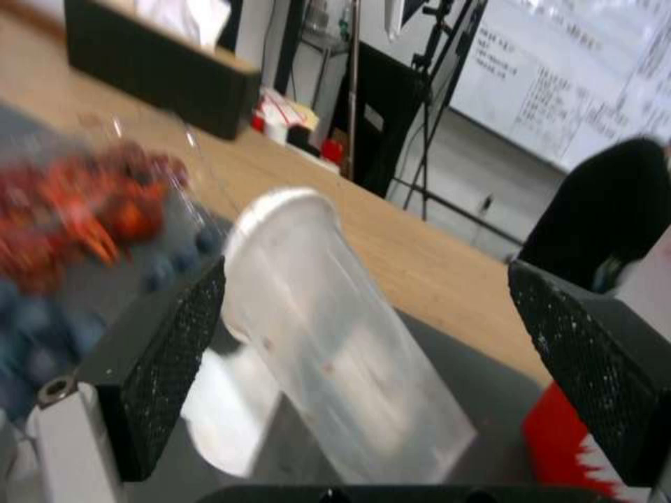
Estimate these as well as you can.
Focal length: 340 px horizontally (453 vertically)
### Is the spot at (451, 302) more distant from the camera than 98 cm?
no

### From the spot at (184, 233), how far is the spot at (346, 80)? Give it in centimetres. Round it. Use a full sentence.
The vector from the spot at (184, 233) to the spot at (346, 80) has a length of 231 cm.

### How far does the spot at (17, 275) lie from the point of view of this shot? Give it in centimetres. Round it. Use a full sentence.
In this image, the depth of the spot at (17, 275) is roughly 19 cm.

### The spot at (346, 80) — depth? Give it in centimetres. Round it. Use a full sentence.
The camera is separated from the spot at (346, 80) by 240 cm.

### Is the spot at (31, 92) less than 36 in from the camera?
yes

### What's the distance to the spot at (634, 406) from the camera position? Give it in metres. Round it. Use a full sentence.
Looking through the camera, the spot at (634, 406) is about 0.07 m away.

